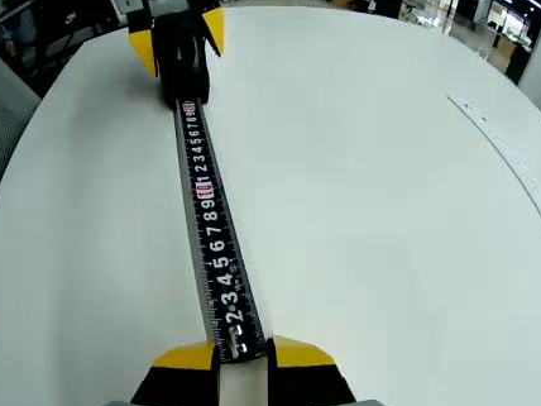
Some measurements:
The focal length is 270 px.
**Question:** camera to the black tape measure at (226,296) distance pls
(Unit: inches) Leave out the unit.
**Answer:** 4.9

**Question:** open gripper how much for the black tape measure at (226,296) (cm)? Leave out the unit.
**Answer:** 2.5

